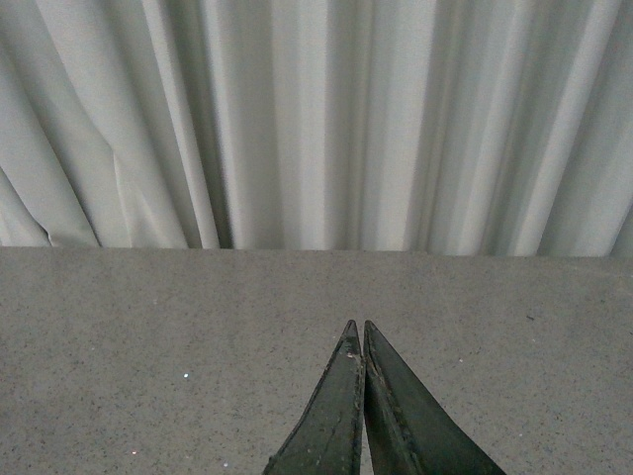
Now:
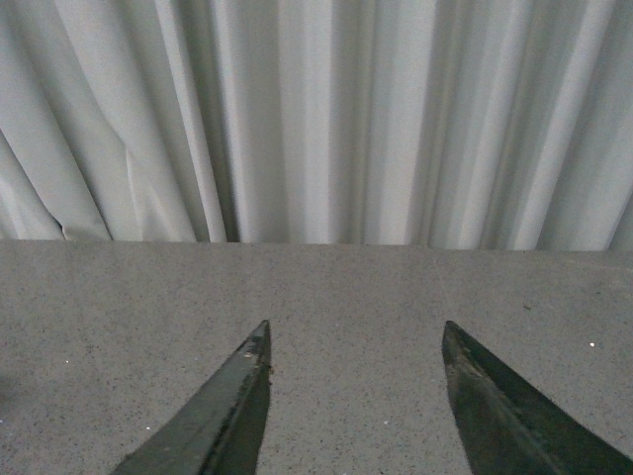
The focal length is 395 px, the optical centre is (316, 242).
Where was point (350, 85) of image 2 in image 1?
[347, 87]
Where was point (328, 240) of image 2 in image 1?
[325, 246]
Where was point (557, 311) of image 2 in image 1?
[561, 321]
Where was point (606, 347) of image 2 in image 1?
[613, 360]
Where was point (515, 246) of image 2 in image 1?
[516, 252]
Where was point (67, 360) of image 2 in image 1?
[50, 378]
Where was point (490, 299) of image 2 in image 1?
[491, 308]
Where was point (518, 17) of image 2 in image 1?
[522, 16]
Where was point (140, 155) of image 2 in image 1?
[128, 160]
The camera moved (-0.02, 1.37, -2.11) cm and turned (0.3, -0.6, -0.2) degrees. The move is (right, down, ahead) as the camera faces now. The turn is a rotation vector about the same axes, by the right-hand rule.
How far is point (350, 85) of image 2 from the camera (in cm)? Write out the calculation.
In image 1: (347, 87)
Lens distortion: small
Without the rotation = (347, 87) rotated by (-0.3, 0.6, 0.2) degrees = (352, 89)
Disparity in y = 89 - 85 = 4 px, too small to triangulate
Estimated depth ≈ 58.3 cm
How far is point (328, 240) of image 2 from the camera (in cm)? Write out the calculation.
In image 1: (325, 246)
Lens distortion: small
Without the rotation = (325, 246) rotated by (-0.3, 0.6, 0.2) degrees = (329, 248)
Disparity in y = 248 - 240 = 8 px, too small to triangulate
Estimated depth ≈ 69.6 cm
